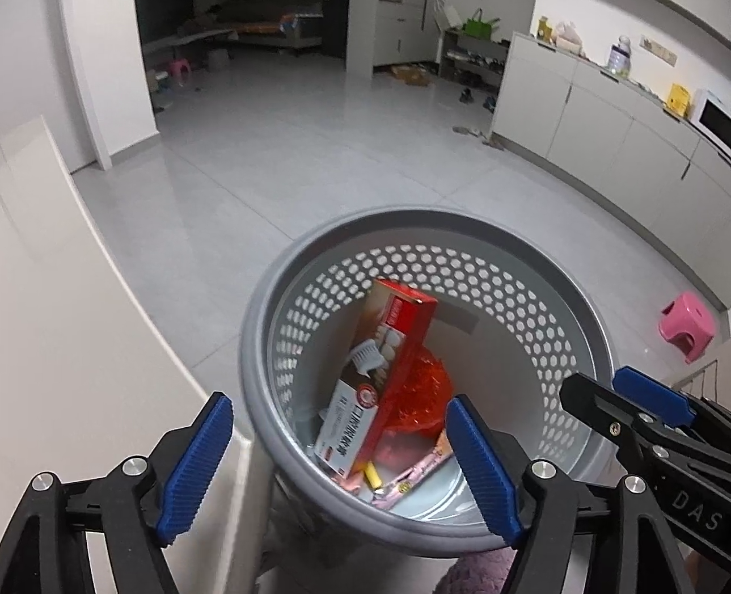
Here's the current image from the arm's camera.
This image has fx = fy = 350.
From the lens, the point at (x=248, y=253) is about 1.25 metres away.
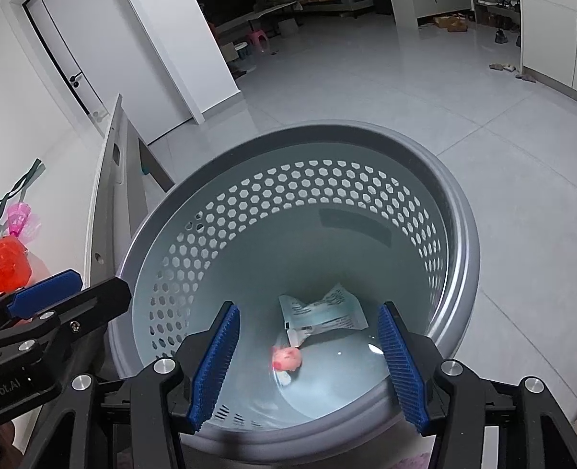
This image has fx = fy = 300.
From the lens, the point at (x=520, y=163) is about 0.99 metres away.
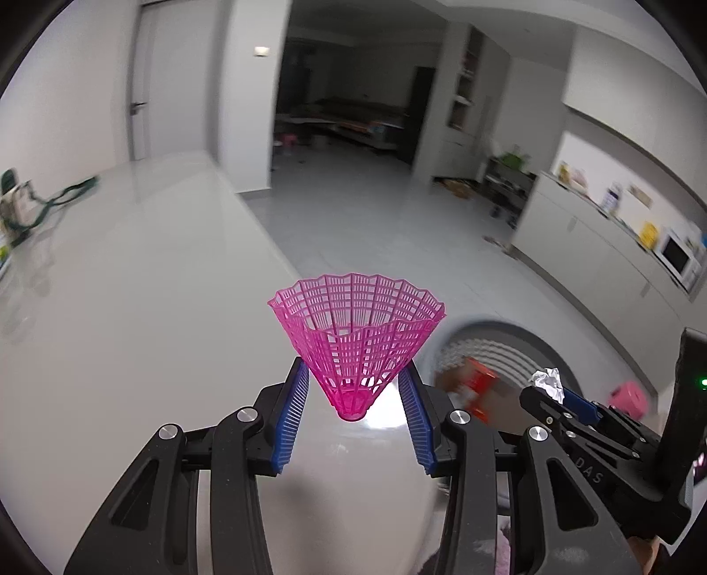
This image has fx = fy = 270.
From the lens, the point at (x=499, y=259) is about 2.08 metres away.
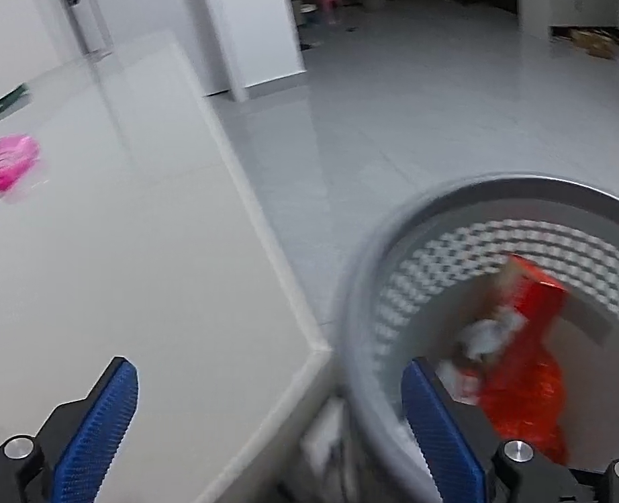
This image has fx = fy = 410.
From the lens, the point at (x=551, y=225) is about 0.29 metres away.
